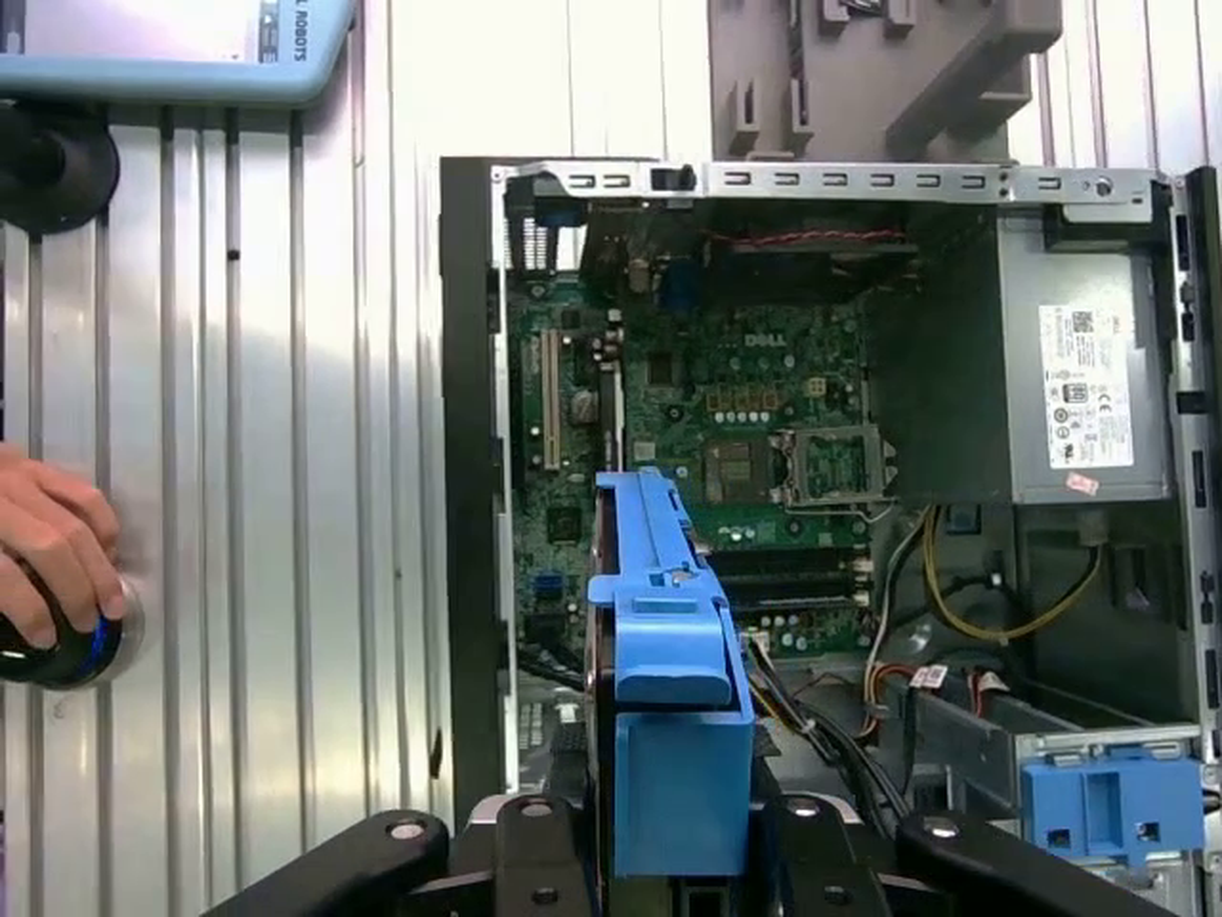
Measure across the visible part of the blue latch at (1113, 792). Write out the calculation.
Physical size ≈ 4.7 cm
Edge pixels: (1113, 749), (1113, 858)
Apparent size = 858 - 749 = 109 px
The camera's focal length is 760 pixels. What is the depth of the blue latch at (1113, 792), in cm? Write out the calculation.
Distance from the camera = focal length × physical size / apparent size = 760 × 4.7 / 109 = 32.8 cm
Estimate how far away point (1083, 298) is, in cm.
35.9
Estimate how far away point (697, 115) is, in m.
0.514
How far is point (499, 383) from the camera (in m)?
0.322
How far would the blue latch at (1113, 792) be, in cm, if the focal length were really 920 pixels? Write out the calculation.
Distance from the camera = focal length × physical size / apparent size = 920 × 4.7 / 109 = 39.7 cm
